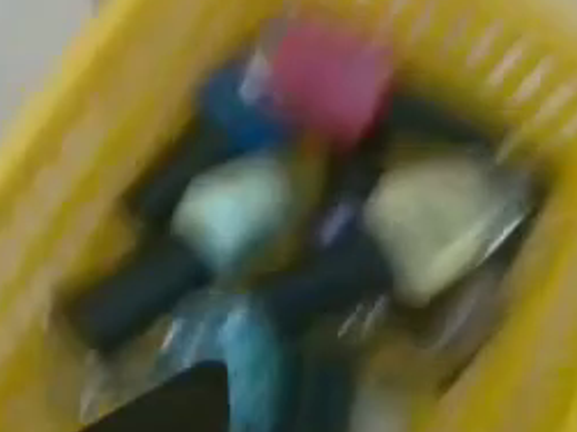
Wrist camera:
Q1. From this vantage point, how far off is pixel (63, 141)?
A1. 140 millimeters

Q2. From this vantage point, how far off is pixel (159, 366)?
A2. 155 millimeters

Q3. From this vantage point, how far off is pixel (1, 120)?
A3. 187 millimeters

Q4. From this vantage point, how far off is pixel (481, 191)?
A4. 172 millimeters

Q5. From this vantage point, how far off is pixel (254, 106)?
A5. 172 millimeters

Q6. From this vantage point, how far off is pixel (79, 309)?
A6. 153 millimeters

